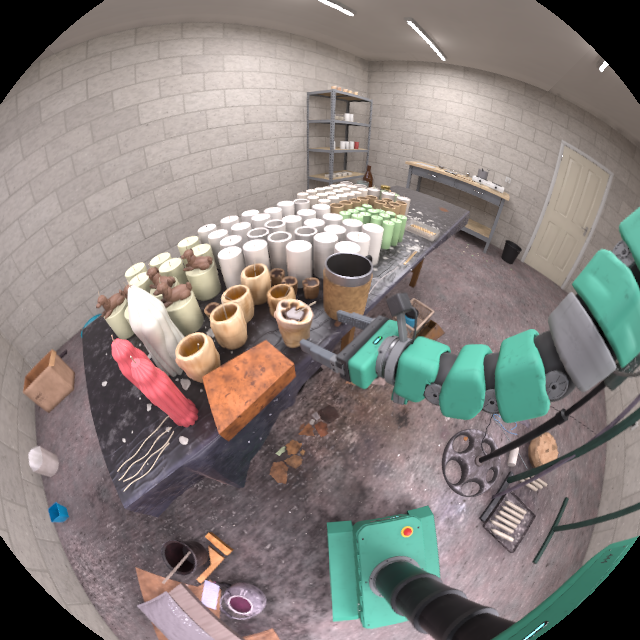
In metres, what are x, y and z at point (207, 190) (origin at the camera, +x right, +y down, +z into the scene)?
(-1.199, -1.380, 2.011)

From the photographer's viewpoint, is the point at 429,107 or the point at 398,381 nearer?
the point at 398,381

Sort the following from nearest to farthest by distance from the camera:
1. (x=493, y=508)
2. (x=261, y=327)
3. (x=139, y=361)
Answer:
(x=139, y=361)
(x=261, y=327)
(x=493, y=508)

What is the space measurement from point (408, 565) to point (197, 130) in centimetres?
323.7

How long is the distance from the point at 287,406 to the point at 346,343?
868mm

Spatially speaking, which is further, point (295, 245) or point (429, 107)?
point (429, 107)

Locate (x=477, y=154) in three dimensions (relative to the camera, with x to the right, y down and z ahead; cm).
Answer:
(226.5, -238.0, 219.0)

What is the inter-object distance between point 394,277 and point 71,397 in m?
2.371

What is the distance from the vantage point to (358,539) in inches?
22.14

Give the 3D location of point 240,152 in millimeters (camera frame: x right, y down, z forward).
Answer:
(-882, -1858, 2007)

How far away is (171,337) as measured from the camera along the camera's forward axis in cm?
38.4

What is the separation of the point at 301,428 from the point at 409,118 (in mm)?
4255

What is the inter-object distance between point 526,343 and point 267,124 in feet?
9.996

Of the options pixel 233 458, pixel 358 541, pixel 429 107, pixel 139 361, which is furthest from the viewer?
pixel 429 107

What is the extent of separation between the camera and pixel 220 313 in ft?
1.468

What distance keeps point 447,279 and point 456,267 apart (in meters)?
0.350

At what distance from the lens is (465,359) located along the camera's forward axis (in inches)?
8.86

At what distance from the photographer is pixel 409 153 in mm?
2907

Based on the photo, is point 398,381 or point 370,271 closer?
point 398,381

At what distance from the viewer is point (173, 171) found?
160.5cm

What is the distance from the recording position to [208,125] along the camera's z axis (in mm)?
1549

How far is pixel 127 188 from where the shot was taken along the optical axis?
134.4cm

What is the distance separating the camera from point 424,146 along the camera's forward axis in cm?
266.7
